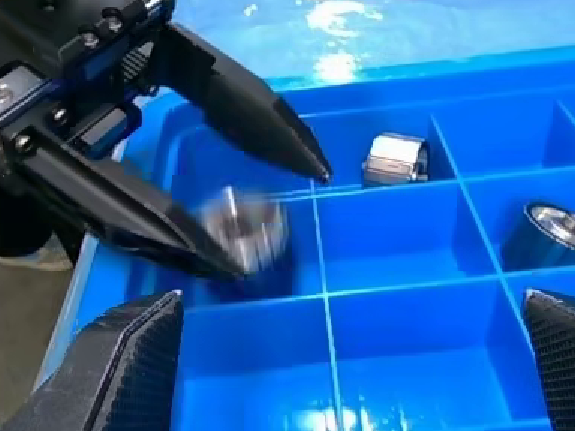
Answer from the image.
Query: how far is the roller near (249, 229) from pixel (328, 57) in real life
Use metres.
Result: Looks like 0.24 metres.
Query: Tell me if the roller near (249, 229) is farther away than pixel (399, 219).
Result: no
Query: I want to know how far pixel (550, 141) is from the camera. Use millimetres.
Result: 253 millimetres from the camera.
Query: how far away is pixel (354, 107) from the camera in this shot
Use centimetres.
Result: It's about 25 centimetres away.
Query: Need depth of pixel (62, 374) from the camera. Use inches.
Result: Depth: 3 inches.
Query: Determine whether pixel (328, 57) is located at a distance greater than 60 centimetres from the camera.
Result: no
